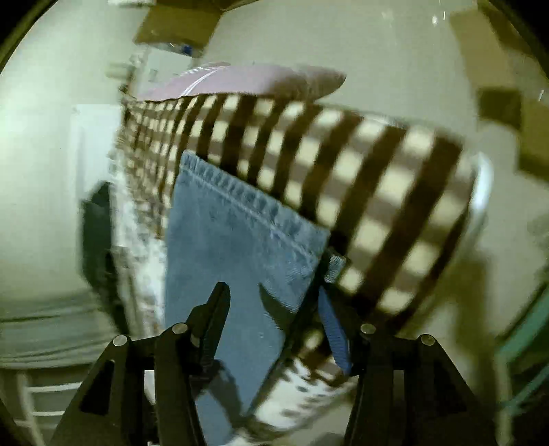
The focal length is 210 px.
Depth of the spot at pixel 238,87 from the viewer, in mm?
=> That's 175 millimeters.
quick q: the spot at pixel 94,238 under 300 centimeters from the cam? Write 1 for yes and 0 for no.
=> 1
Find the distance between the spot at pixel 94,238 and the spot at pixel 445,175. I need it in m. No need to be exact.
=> Roughly 1.94 meters.
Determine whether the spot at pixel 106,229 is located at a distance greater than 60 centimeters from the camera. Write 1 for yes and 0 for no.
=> 1
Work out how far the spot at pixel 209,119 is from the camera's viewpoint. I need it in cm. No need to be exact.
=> 17 centimeters from the camera.
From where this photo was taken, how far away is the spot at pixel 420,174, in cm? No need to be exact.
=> Around 8 centimeters.
